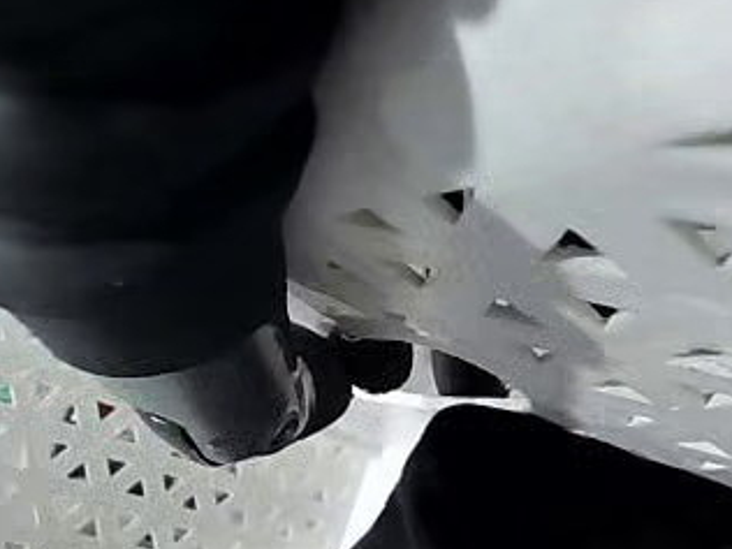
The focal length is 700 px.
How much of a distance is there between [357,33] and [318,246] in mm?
40

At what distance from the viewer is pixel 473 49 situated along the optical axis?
0.052 m

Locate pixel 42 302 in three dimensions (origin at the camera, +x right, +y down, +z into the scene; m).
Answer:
(-0.027, 0.003, 0.066)

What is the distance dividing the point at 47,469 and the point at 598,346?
178mm

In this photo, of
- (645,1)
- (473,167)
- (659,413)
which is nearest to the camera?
(645,1)

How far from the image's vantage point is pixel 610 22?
44 mm

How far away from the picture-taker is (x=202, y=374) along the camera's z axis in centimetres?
7.9

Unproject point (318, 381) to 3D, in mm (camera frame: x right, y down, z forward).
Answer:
(-7, 17, 114)

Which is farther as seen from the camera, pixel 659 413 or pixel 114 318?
pixel 659 413

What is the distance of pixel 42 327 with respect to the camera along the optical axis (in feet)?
0.235

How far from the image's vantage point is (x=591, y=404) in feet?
0.363

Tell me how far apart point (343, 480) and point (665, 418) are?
0.204 metres

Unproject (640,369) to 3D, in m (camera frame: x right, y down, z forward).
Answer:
(0.036, 0.012, 0.088)

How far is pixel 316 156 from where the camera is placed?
0.243 feet

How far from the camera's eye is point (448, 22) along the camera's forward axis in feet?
0.166

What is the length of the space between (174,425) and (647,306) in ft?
0.191

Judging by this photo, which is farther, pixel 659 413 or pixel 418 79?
pixel 659 413

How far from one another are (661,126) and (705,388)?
51 mm

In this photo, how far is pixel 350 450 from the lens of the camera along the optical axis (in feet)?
0.960

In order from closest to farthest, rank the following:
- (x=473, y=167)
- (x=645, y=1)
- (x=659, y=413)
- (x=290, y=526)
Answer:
(x=645, y=1), (x=473, y=167), (x=659, y=413), (x=290, y=526)

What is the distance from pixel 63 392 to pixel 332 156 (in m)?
0.168

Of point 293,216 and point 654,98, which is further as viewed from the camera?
point 293,216

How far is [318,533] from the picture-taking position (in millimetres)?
277
